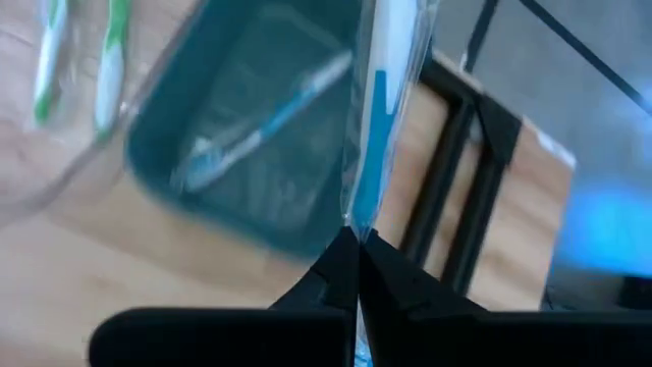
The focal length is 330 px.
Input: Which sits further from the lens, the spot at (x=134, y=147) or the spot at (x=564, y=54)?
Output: The spot at (x=564, y=54)
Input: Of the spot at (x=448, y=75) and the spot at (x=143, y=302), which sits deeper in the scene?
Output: The spot at (x=448, y=75)
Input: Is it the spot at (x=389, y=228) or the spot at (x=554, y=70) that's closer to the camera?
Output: The spot at (x=389, y=228)
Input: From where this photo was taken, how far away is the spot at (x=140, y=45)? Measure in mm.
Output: 246 mm
